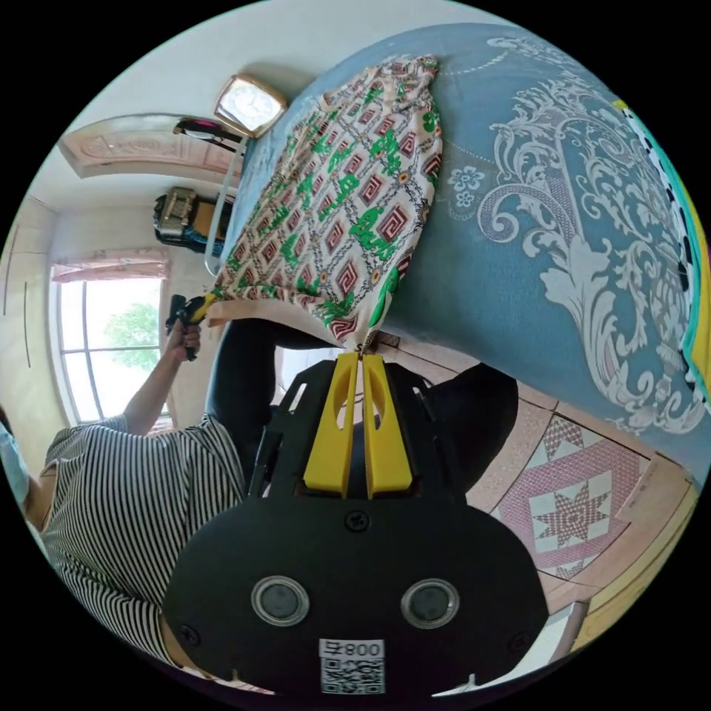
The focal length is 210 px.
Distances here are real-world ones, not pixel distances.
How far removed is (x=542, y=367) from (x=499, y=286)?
10.2cm

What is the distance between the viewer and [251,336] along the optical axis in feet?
2.105

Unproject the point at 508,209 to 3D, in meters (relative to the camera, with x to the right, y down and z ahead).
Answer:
(0.180, -0.182, 0.167)

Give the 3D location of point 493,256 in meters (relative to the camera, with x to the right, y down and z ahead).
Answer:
(0.156, -0.121, 0.190)

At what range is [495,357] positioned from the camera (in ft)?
0.732

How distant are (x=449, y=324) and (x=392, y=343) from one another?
2.952ft

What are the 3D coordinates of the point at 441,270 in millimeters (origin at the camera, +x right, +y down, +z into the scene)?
(107, -117, 239)

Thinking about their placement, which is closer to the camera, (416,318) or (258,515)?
(258,515)

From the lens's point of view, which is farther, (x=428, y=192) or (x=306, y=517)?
(x=428, y=192)

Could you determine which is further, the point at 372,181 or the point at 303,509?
the point at 372,181

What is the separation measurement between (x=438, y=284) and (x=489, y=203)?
130 mm

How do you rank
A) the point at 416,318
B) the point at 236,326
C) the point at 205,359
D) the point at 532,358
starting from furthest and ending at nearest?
the point at 205,359 → the point at 236,326 → the point at 416,318 → the point at 532,358

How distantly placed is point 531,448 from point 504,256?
0.925 m

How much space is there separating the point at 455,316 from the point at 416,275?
0.079m

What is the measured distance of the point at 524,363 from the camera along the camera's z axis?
0.193m

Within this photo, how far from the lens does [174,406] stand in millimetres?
3328

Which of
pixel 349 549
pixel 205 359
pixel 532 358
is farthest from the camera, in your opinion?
pixel 205 359

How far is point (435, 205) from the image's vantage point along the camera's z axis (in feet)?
0.764

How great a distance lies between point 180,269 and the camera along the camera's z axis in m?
2.705

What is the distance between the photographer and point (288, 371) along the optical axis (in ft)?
7.125

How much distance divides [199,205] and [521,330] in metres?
3.851

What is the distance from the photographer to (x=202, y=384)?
375.5 cm

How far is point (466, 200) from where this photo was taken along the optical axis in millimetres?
202
